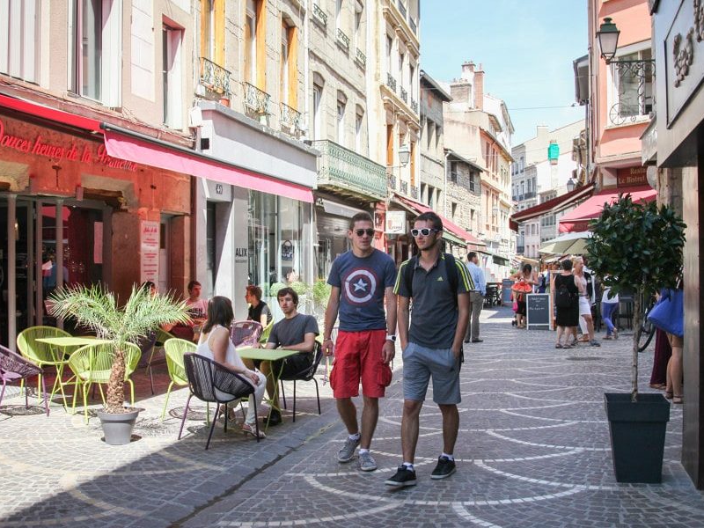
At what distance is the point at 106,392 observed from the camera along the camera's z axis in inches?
359

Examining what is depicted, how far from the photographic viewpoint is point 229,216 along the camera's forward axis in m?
15.6

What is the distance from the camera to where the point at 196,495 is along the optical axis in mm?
5315

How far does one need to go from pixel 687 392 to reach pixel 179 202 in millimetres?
9718

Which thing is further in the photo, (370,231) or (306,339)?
(306,339)

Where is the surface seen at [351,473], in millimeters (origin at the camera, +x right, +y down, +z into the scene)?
(-4, 1509, 5840)

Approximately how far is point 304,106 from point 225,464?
1418 cm

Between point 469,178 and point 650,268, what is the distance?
42.7 m

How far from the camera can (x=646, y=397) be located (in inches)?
212

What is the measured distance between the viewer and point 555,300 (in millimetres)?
15050

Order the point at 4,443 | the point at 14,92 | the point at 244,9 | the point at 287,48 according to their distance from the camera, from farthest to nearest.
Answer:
the point at 287,48 → the point at 244,9 → the point at 14,92 → the point at 4,443

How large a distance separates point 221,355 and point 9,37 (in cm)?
529

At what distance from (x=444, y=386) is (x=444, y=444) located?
47 centimetres

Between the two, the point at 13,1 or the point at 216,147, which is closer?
the point at 13,1

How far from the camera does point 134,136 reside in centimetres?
930

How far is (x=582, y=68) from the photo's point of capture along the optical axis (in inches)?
1071

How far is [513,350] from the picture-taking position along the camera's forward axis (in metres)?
14.7

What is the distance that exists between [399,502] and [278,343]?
3113mm

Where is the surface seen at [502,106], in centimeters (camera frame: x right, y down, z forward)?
(1192, -1248, 6435)

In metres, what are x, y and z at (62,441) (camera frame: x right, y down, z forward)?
(-2.45, 1.50, 6.84)

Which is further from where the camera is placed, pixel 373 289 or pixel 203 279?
pixel 203 279

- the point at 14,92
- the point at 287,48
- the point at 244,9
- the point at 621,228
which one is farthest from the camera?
the point at 287,48

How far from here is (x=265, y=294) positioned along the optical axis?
1838cm
